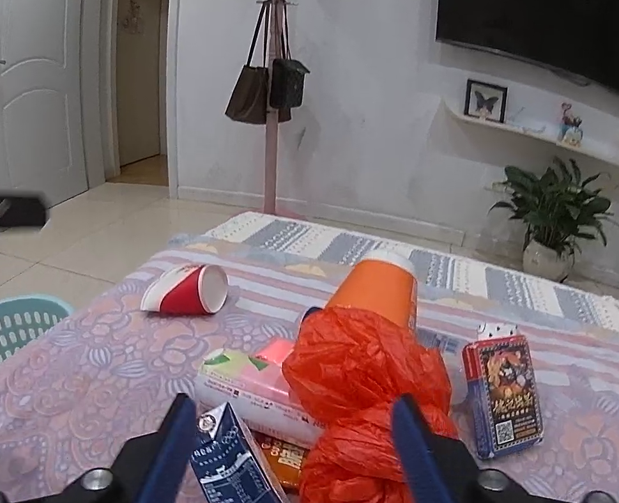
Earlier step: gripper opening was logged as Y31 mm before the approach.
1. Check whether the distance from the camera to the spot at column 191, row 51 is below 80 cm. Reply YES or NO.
NO
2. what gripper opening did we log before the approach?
Y31 mm
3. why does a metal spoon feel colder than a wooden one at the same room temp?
Metal conducts heat away from your hand faster than wood does.
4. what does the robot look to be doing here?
It seems to be picking up or sorting items from a cluttered cloth-covered surface.
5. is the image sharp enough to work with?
It's a bit soft and grainy, but the main objects are still clear.
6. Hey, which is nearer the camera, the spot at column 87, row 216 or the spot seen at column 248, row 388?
The spot seen at column 248, row 388
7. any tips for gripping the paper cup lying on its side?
light grip, don't crush it
